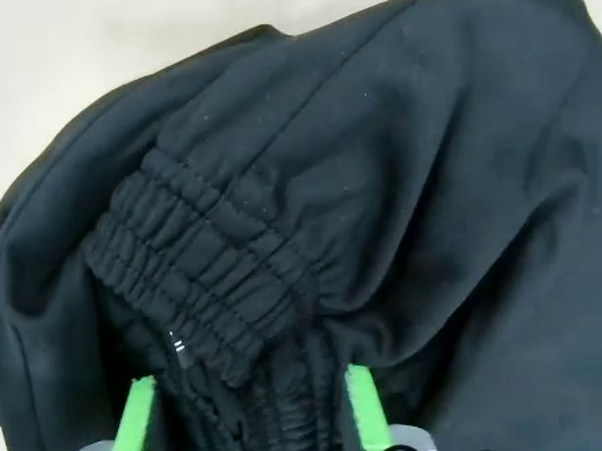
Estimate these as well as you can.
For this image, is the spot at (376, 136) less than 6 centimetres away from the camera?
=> Nope
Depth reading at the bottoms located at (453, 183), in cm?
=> 12.7
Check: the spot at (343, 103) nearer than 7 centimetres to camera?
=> Nope
